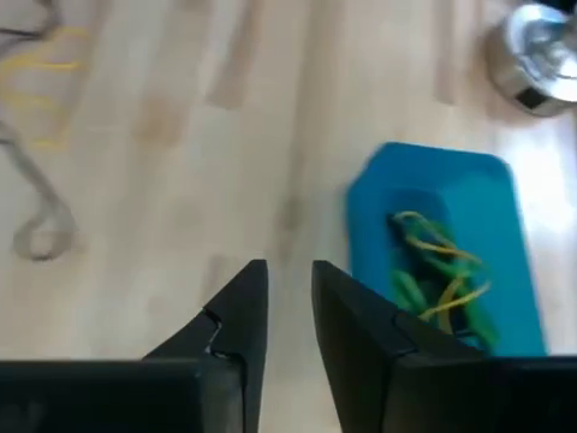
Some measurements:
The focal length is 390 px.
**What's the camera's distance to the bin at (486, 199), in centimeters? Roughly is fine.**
34 cm

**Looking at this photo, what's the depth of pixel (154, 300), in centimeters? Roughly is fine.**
28 cm

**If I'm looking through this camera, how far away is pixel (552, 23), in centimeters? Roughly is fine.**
44 cm

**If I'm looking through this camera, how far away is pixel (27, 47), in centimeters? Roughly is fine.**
30 cm

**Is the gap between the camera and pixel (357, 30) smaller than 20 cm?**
no

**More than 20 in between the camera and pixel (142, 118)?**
no

